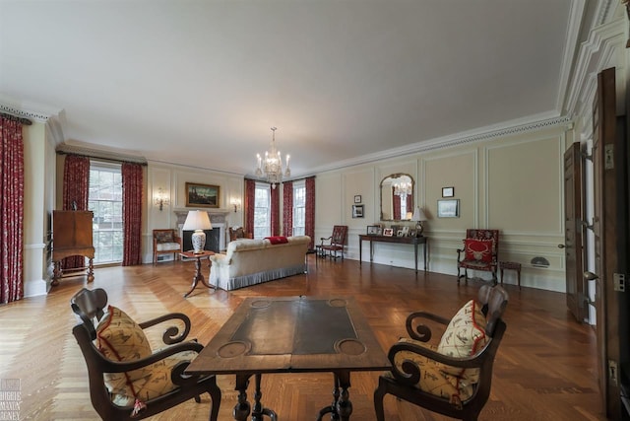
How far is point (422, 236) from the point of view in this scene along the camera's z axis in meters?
5.16

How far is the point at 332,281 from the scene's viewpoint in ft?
14.3

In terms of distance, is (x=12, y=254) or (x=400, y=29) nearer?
(x=400, y=29)

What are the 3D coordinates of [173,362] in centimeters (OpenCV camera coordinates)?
(-78, 84, 131)

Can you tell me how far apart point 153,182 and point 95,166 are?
1.14 metres

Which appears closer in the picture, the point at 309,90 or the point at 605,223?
the point at 605,223

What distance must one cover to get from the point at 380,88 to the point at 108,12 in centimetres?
265

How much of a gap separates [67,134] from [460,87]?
6.77 meters

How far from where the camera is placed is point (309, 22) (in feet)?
6.37

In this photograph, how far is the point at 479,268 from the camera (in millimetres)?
3914

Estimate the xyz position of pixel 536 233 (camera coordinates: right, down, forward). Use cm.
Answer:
(367, 37, 391)

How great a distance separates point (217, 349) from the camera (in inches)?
43.1

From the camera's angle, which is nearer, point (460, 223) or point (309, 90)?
point (309, 90)

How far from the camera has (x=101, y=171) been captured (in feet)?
18.5

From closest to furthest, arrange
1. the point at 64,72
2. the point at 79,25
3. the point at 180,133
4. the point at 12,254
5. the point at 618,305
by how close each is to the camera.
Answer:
the point at 618,305 < the point at 79,25 < the point at 64,72 < the point at 12,254 < the point at 180,133

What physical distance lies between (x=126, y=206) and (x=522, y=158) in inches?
328

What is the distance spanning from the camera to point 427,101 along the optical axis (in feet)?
10.7

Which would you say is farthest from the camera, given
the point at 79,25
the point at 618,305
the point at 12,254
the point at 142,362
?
the point at 12,254

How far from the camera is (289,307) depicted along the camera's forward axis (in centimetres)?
164

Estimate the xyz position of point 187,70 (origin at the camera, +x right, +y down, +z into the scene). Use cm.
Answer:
(-138, -151, 256)

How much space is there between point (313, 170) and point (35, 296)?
626cm

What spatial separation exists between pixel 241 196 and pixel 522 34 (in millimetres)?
7405

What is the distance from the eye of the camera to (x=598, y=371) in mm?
1722
